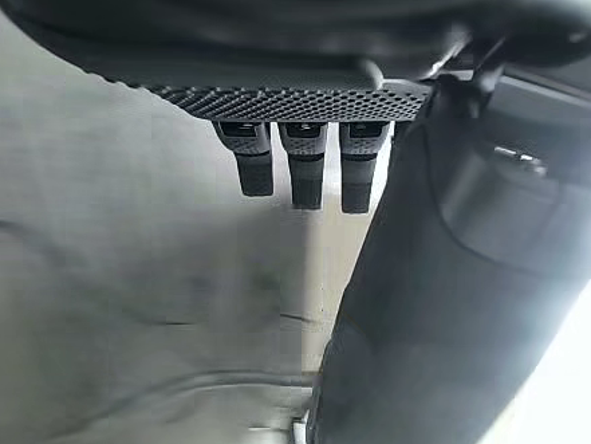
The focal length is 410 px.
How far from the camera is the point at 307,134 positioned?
158mm

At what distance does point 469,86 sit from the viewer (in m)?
0.053

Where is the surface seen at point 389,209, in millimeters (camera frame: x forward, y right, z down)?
(63, 15, -2)

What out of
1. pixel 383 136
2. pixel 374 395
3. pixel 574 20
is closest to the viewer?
pixel 574 20

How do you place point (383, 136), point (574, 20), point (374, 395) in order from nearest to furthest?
point (574, 20), point (374, 395), point (383, 136)

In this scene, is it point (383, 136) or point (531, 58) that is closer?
point (531, 58)

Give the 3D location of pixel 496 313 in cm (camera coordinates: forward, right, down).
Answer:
(5.9, 3.0, 1.4)

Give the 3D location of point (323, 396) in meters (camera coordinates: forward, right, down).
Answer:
(0.083, 0.006, 0.035)

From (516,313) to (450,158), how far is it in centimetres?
2.5

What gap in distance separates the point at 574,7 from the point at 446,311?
4.4 cm

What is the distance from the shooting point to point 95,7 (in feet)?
0.171

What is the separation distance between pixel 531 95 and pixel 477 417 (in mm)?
55

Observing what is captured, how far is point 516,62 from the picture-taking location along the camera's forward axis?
0.159 feet

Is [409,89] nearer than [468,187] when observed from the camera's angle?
No

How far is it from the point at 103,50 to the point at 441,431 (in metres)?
0.082

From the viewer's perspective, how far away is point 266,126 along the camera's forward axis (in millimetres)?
155

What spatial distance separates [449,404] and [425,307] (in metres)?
0.021

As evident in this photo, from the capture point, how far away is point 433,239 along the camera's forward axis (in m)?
0.057

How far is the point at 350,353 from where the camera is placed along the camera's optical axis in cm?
7.3

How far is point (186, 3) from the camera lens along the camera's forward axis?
0.051 m

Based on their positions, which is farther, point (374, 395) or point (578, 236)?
point (374, 395)

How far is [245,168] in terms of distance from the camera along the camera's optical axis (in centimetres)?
18.7

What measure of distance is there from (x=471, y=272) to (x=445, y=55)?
31 millimetres
